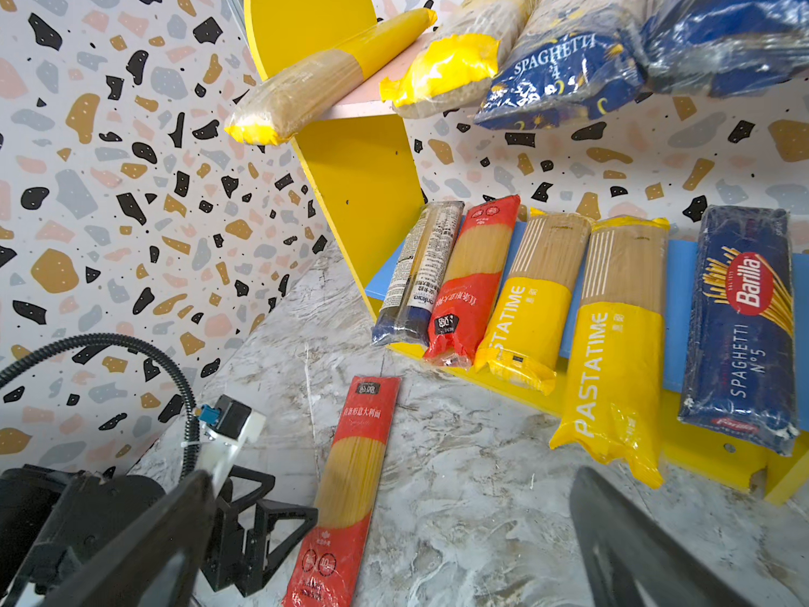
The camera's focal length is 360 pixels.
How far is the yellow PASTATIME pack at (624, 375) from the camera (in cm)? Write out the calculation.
Physical size ~ 15.0 cm
Edge pixels: (605, 463), (640, 307)
Apparent size = sqrt((640 - 605)**2 + (463 - 307)**2) = 160 px
Depth = focal length * physical size / apparent size = 360 * 15.0 / 160 = 33.8 cm
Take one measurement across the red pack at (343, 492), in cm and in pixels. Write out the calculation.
Physical size ~ 7.6 cm
Edge pixels: (319, 485), (374, 501)
Apparent size = sqrt((374 - 319)**2 + (501 - 485)**2) = 57 px
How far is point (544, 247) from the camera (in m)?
0.470
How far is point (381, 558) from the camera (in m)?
0.437
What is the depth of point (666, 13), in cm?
16.9
